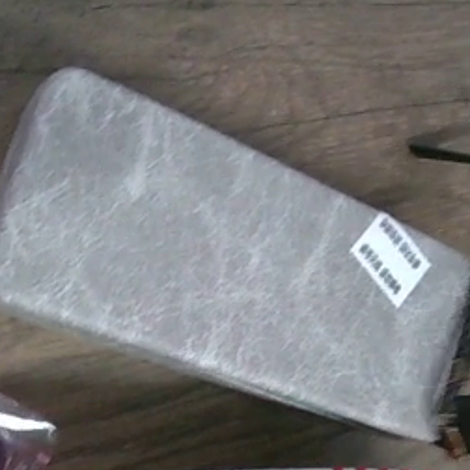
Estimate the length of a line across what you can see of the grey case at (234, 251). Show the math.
Real size ≈ 6.7 cm
Opposite edges: (194, 373), (266, 155)
Size in the image = √((266 - 194)² + (373 - 155)²) = 230 px
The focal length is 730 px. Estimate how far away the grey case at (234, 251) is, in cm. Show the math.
Distance from the camera = focal length · real size / size in the image = 730 · 6.7 / 230 = 21.3 cm
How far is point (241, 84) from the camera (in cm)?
25.2
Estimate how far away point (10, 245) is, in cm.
18.3
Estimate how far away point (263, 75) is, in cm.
25.6
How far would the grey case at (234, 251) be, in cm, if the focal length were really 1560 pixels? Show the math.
Distance from the camera = focal length · real size / size in the image = 1560 · 6.7 / 230 = 45.4 cm
